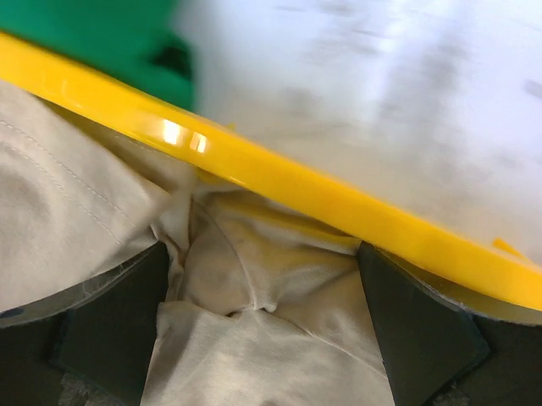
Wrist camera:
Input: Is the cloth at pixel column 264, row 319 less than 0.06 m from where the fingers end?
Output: yes
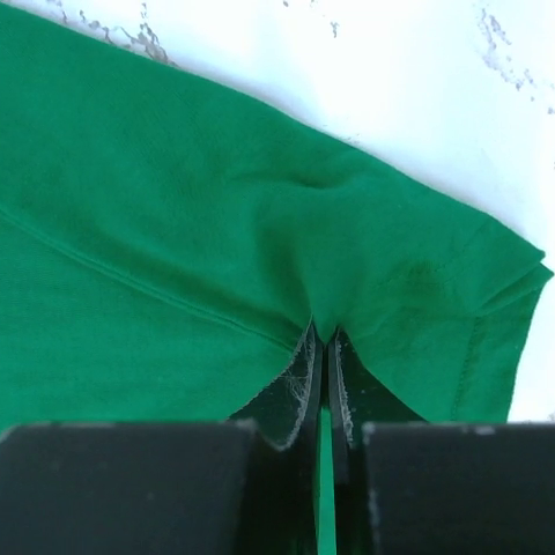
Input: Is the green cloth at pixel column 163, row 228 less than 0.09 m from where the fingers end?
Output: yes
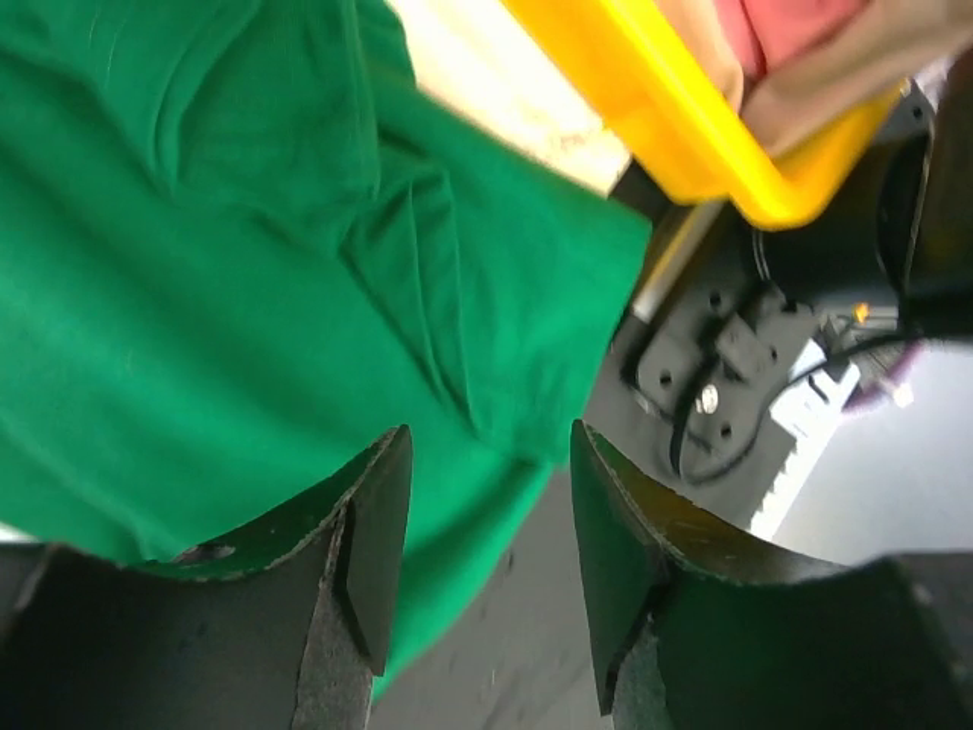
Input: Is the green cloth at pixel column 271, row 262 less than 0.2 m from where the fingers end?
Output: yes
